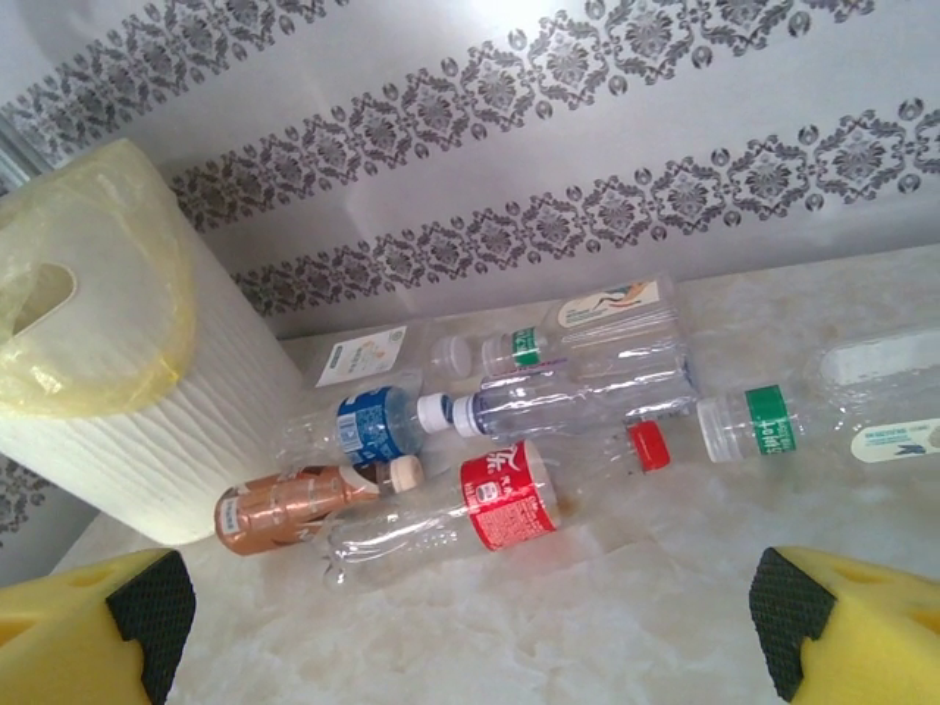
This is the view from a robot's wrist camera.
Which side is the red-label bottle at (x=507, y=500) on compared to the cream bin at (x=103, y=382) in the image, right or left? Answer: right
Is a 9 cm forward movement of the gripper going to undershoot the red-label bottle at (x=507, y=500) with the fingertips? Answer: yes
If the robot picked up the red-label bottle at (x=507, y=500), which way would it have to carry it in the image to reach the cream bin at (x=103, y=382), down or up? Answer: up
